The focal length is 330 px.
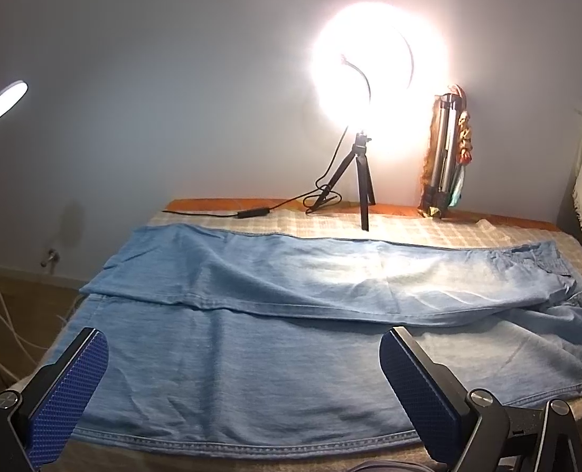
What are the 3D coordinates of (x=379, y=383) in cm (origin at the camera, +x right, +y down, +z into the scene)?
(10.0, 15.7, 32.1)

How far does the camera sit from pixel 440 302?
1.401ft

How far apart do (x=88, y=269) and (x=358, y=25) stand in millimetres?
1011

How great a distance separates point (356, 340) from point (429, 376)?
1.022 feet

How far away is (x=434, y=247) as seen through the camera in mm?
605

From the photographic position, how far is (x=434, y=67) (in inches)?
25.50

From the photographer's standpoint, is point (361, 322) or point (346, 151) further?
point (346, 151)

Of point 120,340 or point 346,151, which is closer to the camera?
point 120,340

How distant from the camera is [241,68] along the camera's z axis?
647 millimetres

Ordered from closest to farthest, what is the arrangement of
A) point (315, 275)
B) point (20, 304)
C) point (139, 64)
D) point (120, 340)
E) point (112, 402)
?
point (112, 402) < point (120, 340) < point (315, 275) < point (139, 64) < point (20, 304)

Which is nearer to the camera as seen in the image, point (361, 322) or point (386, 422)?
point (386, 422)

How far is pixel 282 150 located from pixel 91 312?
1.739 ft

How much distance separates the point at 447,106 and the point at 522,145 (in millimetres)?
301

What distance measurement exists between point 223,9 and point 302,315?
63.5 centimetres

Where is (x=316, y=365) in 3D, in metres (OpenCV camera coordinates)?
(0.030, 0.142, 0.343)

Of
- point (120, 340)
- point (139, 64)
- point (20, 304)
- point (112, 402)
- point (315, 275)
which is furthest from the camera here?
point (20, 304)

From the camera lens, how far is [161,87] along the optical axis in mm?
661

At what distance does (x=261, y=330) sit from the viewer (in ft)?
1.264

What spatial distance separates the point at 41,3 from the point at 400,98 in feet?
3.112

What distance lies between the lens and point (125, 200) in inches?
31.37

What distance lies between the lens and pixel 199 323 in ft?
1.273

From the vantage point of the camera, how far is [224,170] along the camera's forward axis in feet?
2.492

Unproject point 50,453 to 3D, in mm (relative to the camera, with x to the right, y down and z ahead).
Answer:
(-60, 58, 54)
